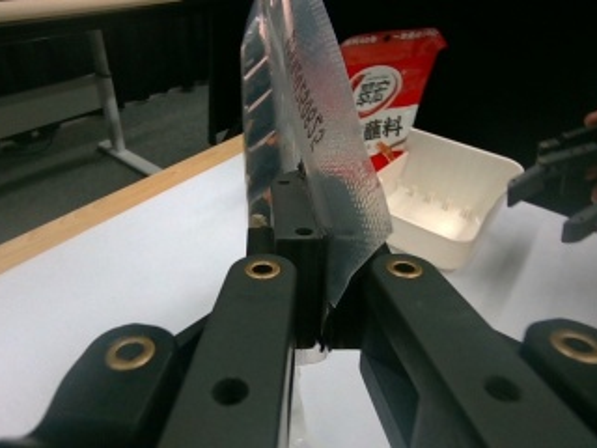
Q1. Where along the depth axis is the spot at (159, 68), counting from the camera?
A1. 2451mm from the camera.

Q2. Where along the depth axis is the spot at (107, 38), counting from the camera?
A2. 2130mm from the camera.

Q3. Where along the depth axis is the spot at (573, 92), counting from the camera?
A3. 829mm from the camera.

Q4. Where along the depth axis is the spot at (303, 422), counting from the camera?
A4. 303mm from the camera.

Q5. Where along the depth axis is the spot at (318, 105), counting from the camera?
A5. 95mm from the camera.

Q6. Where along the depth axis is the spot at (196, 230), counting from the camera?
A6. 483mm from the camera.

